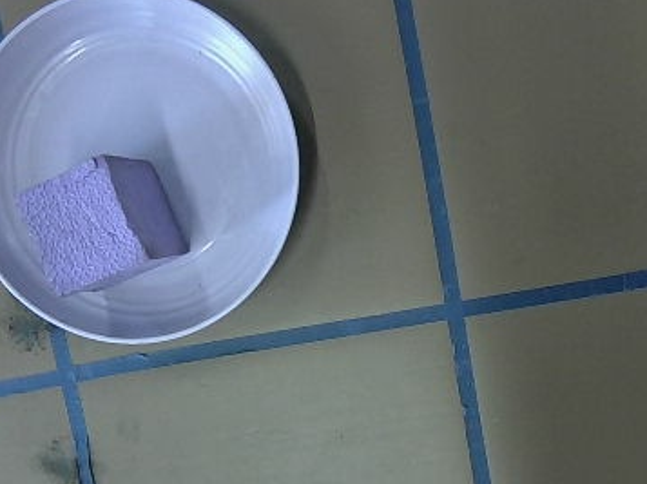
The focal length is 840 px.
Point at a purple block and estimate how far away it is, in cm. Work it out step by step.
Position in the image: (104, 227)
Endpoints: (38, 249), (163, 195)
Apparent span = √((163 − 38)² + (249 − 195)²) = 136 px
True span ≈ 7.4 cm
Depth = focal length × true span / apparent span = 840 × 7.4 / 136 = 45.7 cm
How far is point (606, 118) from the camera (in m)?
0.470
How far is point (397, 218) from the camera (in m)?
0.486
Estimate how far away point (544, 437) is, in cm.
49.1
